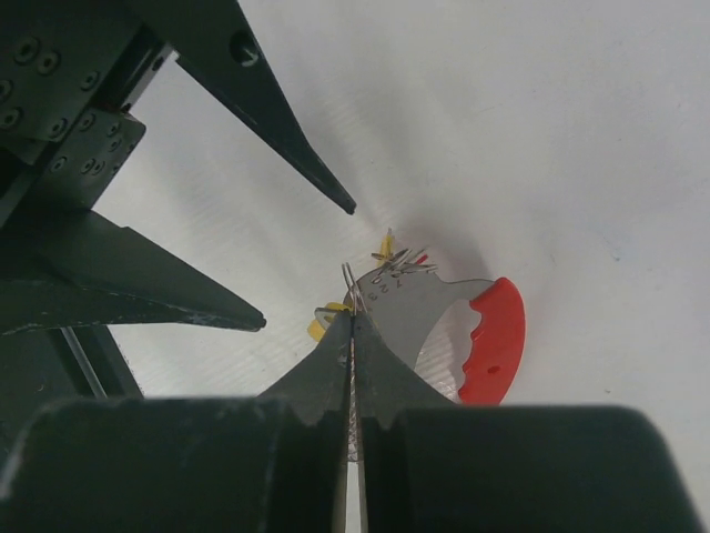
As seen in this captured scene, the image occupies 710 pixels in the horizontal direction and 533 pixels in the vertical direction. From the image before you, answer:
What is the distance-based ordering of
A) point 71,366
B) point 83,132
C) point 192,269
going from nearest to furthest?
point 83,132
point 192,269
point 71,366

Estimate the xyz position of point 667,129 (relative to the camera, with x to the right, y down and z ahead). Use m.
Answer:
(0.183, -0.082, 0.247)

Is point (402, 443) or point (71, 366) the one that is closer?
point (402, 443)

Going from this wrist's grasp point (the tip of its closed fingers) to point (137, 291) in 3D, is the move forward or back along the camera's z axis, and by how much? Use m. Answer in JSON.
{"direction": "back", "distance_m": 0.023}

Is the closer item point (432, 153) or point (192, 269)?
point (192, 269)

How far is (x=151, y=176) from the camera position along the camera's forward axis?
273mm

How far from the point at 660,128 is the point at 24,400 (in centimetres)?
43.5

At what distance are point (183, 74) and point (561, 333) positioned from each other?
0.283 meters

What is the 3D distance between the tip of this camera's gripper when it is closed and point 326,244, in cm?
12.1

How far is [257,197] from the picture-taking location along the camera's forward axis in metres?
0.268

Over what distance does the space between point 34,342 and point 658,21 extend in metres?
0.436

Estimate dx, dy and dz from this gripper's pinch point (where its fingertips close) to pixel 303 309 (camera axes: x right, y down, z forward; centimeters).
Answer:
(-3.0, 0.7, 11.8)

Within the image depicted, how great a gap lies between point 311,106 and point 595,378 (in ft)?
0.782

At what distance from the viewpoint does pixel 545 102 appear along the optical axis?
25.2 cm

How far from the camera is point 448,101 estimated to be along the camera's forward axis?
10.08 inches

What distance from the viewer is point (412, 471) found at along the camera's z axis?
0.096 ft

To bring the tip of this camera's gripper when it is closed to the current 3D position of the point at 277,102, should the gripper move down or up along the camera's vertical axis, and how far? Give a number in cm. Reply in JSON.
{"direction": "up", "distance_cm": 6.4}

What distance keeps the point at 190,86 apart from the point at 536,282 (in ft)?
0.808

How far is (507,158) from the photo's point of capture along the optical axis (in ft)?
0.834

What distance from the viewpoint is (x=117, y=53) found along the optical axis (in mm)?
105

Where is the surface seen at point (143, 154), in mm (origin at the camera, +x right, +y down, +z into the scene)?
(-135, -73, 273)

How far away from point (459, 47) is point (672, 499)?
27.4cm

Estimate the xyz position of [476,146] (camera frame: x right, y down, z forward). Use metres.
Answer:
(0.073, -0.074, 0.255)

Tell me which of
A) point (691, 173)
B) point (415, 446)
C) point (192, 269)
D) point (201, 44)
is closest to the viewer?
point (415, 446)

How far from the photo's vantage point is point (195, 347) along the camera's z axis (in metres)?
0.274

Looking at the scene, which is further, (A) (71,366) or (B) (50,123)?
(A) (71,366)

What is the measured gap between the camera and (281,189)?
266mm
